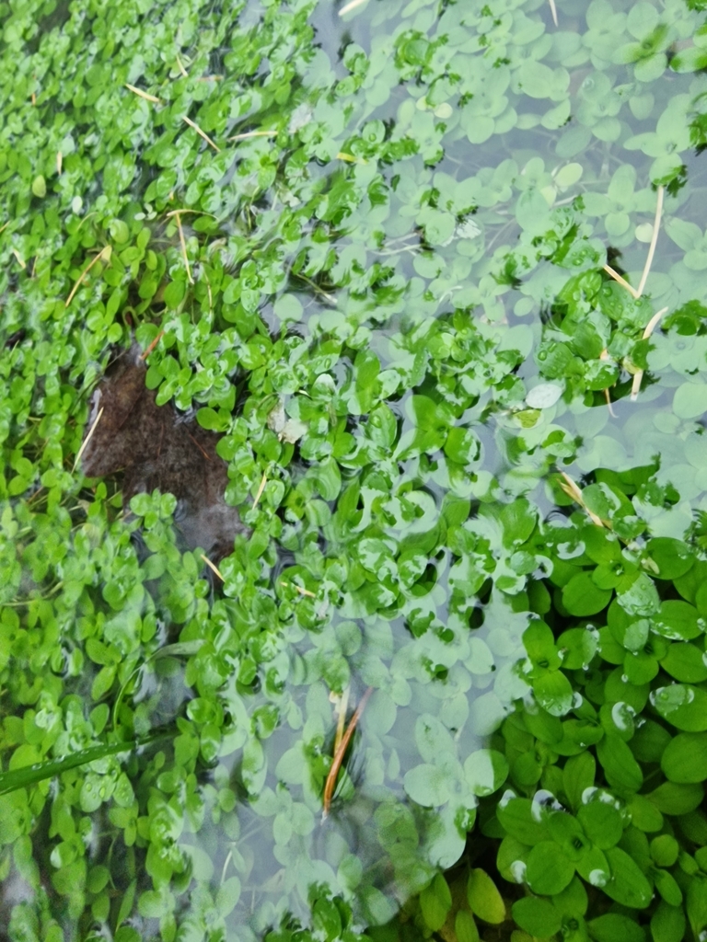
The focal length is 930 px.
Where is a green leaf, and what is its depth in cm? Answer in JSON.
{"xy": [620, 763], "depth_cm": 23.6}
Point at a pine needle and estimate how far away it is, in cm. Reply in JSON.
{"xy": [342, 752], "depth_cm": 27.1}
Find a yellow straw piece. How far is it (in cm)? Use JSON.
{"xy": [184, 248], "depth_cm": 35.4}
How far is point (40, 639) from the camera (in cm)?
34.7
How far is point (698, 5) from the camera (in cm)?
27.1
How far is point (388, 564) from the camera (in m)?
0.272
